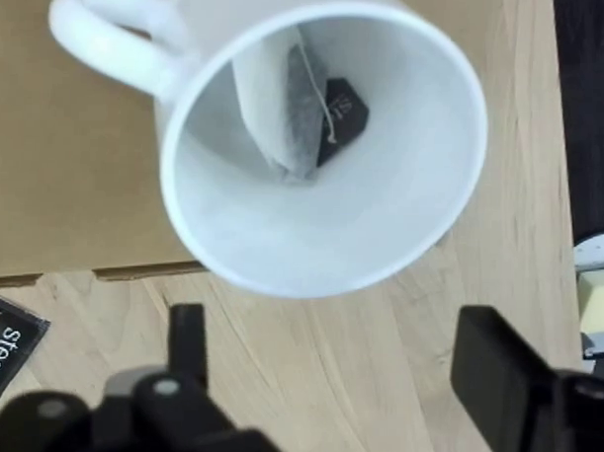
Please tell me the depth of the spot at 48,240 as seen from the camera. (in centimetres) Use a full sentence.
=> Seen from the camera, the spot at 48,240 lies at a depth of 27.4 cm.
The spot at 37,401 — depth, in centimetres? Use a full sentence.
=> In camera coordinates, the spot at 37,401 has a depth of 10.8 cm.
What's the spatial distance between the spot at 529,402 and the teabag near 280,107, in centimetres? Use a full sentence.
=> Taking depth into account, the spot at 529,402 and the teabag near 280,107 are 12.0 cm apart.
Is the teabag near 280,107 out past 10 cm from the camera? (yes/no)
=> yes
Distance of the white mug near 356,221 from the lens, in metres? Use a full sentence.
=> The white mug near 356,221 is at a depth of 0.213 m.
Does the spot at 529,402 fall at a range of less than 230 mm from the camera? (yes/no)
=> yes
